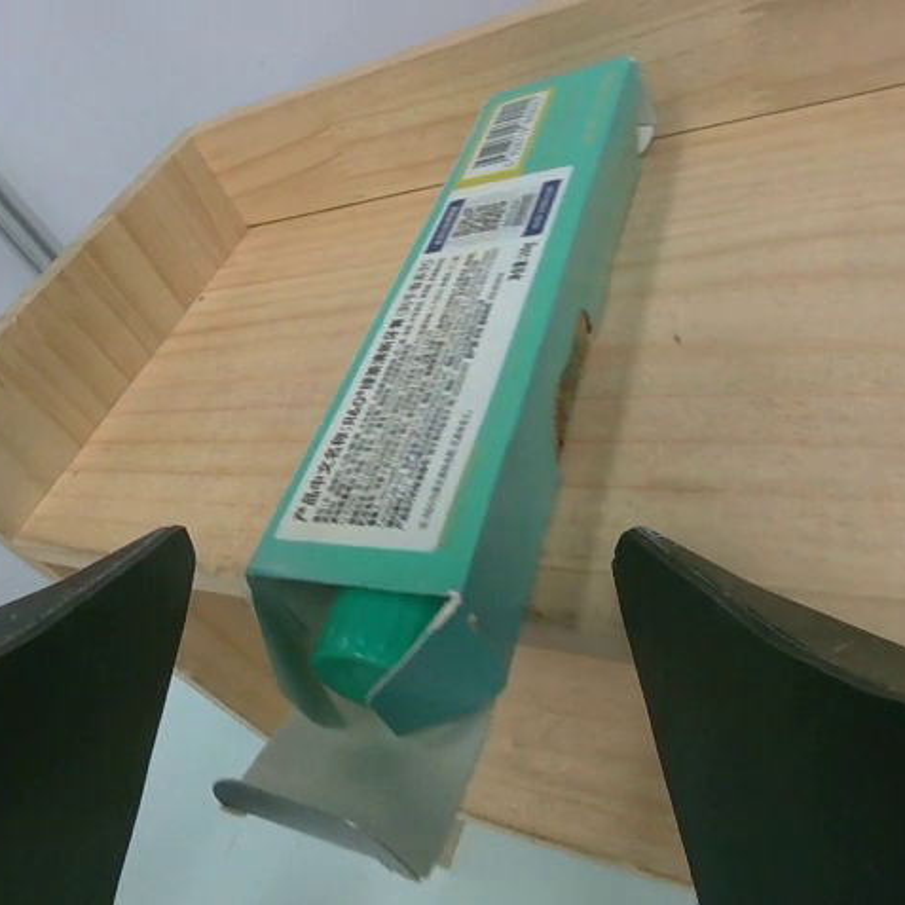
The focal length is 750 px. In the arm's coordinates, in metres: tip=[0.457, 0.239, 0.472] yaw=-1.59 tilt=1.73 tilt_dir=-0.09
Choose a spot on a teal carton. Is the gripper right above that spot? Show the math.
Teal carton: pixel (456, 342)
Spot straight below the gripper: (400, 544)
Gap right in the picture ≈ 0.021 m
Gap up in the picture ≈ 0.037 m
Picture right, in the arm's axes = (cos(yaw), sin(yaw)) = (cos(-1.59), sin(-1.59)) = (-0.019, -1.000)
Picture up, in the arm's axes = (-sin(yaw), cos(yaw)) = (1.000, -0.019)
Move = gap right · picture right + gap up · picture up = 0.021 · (-0.019, -1.000) + 0.037 · (1.000, -0.019) = (0.037, -0.022) m
Target = tip + move = (0.457, 0.239) + (0.037, -0.022) = (0.494, 0.217) m
Distance to move = √(0.037² + (-0.022)²) = 0.043 m
Lined up (within 0.02 m)? 0.043 ≥ 0.02, so no
